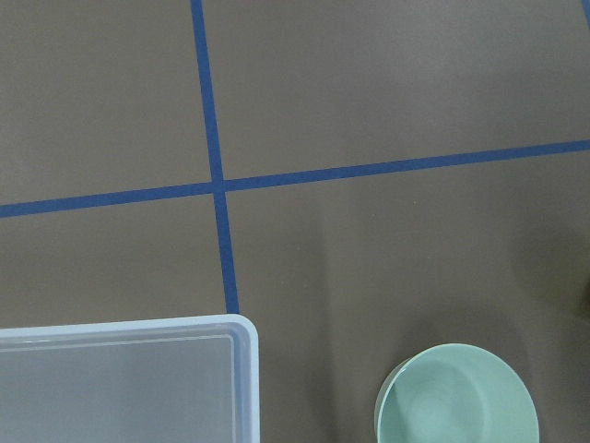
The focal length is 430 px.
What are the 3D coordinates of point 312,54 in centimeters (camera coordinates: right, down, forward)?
(1.5, -15.5, 39.5)

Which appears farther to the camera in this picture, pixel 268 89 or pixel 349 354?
pixel 268 89

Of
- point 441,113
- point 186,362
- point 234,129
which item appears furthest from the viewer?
point 441,113

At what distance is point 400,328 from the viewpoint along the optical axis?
354 millimetres

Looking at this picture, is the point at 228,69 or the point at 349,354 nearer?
the point at 349,354

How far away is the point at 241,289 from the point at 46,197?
0.563 ft

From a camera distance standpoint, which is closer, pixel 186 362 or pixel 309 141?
pixel 186 362

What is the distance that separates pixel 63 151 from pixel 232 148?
0.14 meters

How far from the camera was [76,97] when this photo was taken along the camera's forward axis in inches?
14.14

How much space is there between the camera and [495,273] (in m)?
0.37

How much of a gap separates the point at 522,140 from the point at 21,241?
1.448ft

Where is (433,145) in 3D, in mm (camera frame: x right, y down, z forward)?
(126, -72, 391)

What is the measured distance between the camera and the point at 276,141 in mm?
373

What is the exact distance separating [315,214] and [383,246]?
6.4 centimetres

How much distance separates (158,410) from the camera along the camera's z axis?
318 mm

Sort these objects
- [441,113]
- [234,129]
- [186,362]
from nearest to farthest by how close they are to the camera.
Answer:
[186,362] → [234,129] → [441,113]

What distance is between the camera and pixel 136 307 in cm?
33.2

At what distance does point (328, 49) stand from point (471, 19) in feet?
0.50

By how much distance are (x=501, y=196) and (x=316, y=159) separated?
173mm

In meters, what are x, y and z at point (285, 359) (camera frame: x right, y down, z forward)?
(-0.008, 0.107, 0.338)

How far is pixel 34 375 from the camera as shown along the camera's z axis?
313mm

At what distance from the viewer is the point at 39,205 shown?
1.109 feet

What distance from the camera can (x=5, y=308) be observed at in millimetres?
320
